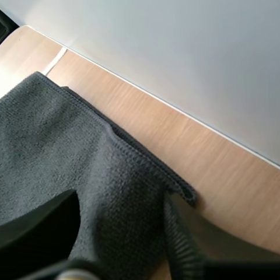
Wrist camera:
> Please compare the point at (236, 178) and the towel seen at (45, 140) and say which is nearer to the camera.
point at (236, 178)
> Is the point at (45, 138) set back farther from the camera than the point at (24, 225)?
Yes
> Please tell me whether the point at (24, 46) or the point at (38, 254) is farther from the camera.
point at (24, 46)
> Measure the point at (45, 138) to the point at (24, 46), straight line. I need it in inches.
9.5
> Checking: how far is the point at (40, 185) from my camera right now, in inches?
6.3
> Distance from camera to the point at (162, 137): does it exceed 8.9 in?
No
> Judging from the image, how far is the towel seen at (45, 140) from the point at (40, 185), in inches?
1.4
